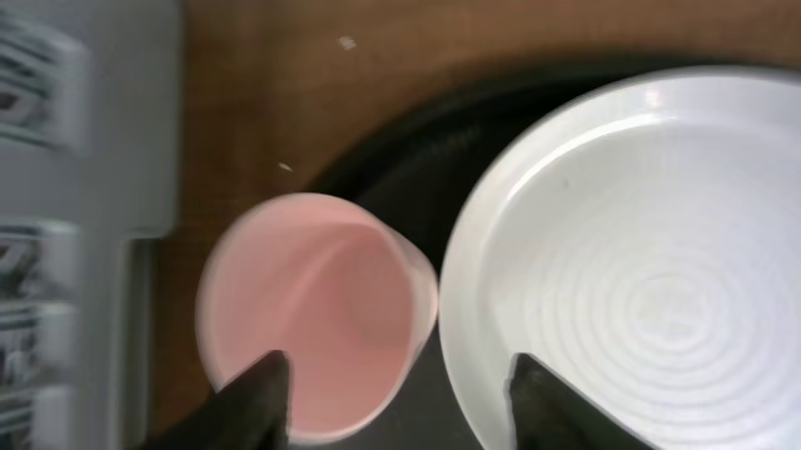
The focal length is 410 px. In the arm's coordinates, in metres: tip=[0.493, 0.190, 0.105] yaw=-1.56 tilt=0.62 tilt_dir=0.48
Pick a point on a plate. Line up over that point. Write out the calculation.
Plate: at (621, 270)
Spot straight below the gripper: (460, 325)
Error right in the image ≈ 0.068 m
Error up in the image ≈ 0.024 m
Image right, in the arm's axes = (cos(yaw), sin(yaw)) = (cos(-1.56), sin(-1.56)) = (0.011, -1.000)
Image up, in the arm's axes = (-sin(yaw), cos(yaw)) = (1.000, 0.011)
Move = error right × image right + error up × image up = 0.068 × (0.011, -1.000) + 0.024 × (1.000, 0.011) = (0.025, -0.068) m
Goal = tip + move = (0.493, 0.190) + (0.025, -0.068) = (0.518, 0.122) m
Length of the move = √(0.025² + (-0.068)²) = 0.072 m
Lined up before the move (within 0.02 m)? 0.072 ≥ 0.02, so no
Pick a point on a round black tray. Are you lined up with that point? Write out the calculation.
Round black tray: at (407, 174)
Spot straight below the gripper: (460, 325)
Error right in the image ≈ -0.029 m
Error up in the image ≈ 0.074 m
Image right, in the arm's axes = (cos(yaw), sin(yaw)) = (cos(-1.56), sin(-1.56)) = (0.011, -1.000)
Image up, in the arm's axes = (-sin(yaw), cos(yaw)) = (1.000, 0.011)
Move = error right × image right + error up × image up = -0.029 × (0.011, -1.000) + 0.074 × (1.000, 0.011) = (0.074, 0.030) m
Goal = tip + move = (0.493, 0.190) + (0.074, 0.030) = (0.567, 0.220) m
Length of the move = √(0.074² + 0.030²) = 0.080 m
Lined up (within 0.02 m)? 0.080 ≥ 0.02, so no
